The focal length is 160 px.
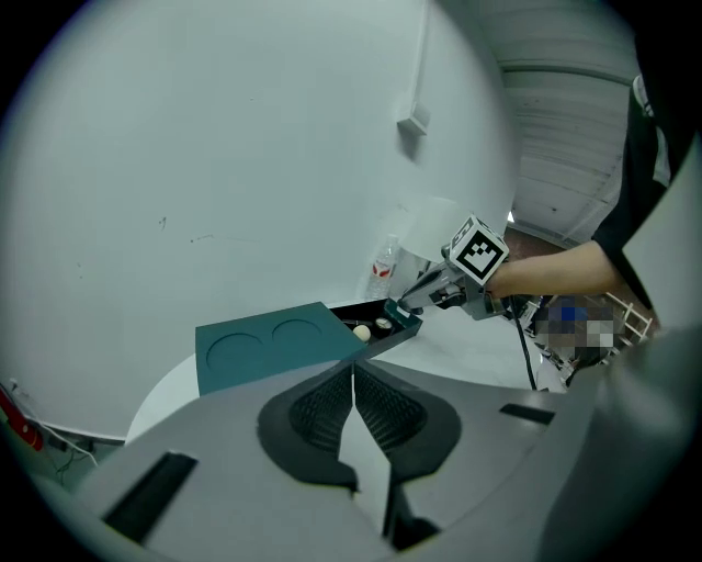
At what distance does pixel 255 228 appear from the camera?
295 millimetres

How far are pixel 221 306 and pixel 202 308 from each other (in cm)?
4.2

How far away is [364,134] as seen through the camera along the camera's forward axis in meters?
0.314

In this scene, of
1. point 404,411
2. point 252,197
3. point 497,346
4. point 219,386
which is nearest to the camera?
point 404,411

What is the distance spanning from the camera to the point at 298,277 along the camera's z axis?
393mm

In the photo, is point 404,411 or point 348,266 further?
point 348,266

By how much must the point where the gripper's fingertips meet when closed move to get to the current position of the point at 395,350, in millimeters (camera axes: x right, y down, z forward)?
(98, 105, 244)

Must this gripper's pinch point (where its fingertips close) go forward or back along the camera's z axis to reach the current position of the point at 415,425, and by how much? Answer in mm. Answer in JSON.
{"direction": "back", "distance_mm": 54}

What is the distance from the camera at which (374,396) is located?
8.2 cm

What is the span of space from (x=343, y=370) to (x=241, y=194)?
13.08 inches

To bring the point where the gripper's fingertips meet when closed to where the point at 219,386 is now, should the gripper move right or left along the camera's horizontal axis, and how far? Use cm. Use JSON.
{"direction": "left", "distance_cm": 15.4}

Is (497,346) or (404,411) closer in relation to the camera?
(404,411)

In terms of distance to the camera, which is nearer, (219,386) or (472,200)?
(219,386)

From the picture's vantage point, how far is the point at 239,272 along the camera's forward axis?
310 mm

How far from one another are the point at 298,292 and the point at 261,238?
161 mm

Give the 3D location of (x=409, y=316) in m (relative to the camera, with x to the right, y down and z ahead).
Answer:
(0.167, 0.098, 0.437)

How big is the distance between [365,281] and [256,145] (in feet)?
1.461

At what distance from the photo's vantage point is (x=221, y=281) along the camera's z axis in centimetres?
29.4

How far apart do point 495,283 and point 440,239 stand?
0.214 meters

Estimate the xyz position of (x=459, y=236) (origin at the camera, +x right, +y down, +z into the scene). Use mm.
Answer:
(170, -69, 224)

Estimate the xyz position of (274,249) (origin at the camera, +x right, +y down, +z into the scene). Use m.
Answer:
(-0.159, -0.067, 0.334)

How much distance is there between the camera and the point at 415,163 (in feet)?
1.384

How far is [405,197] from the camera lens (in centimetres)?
46.0

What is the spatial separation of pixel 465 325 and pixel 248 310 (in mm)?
685

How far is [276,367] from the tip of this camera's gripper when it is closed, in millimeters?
140

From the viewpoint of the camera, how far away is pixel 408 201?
474 mm

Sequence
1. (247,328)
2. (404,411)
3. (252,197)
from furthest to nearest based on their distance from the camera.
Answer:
(252,197)
(247,328)
(404,411)
